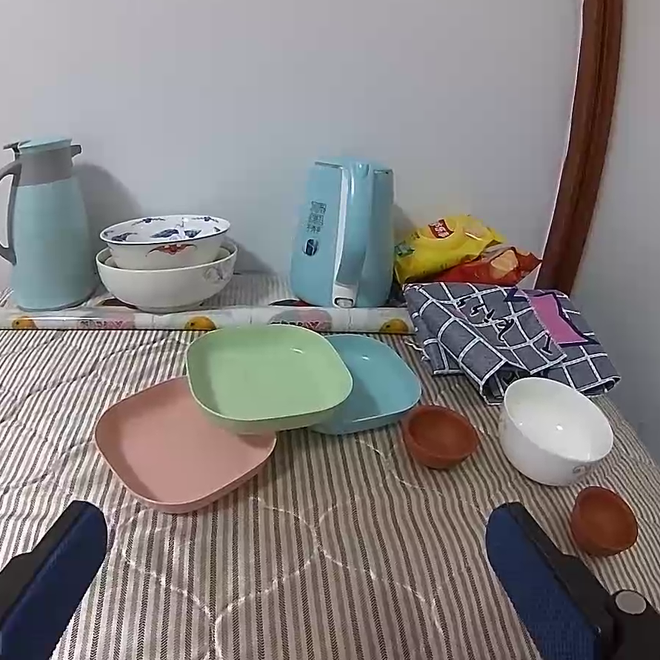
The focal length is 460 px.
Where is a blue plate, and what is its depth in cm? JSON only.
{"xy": [385, 390], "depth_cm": 47.9}
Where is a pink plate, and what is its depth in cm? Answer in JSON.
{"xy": [171, 457], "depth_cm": 38.4}
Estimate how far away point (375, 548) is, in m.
0.328
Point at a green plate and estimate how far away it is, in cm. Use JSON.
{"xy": [253, 377], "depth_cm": 43.8}
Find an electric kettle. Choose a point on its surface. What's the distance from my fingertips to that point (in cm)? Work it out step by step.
Where the fingertips would meet: pixel (296, 495), depth ≈ 13.1 cm
Electric kettle: pixel (340, 263), depth ≈ 53.9 cm
Ahead = object depth - fingertip depth = 53.9 - 13.1 = 40.8 cm
Right of the fingertips ≈ 5.2 cm
Down from the fingertips ≈ -17.2 cm
Distance = sqrt(ahead^2 + right^2 + down^2) = sqrt(40.8^2 + 5.2^2 + (-17.2)^2) = 44.6 cm
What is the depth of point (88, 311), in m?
0.547
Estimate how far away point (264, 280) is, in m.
0.707
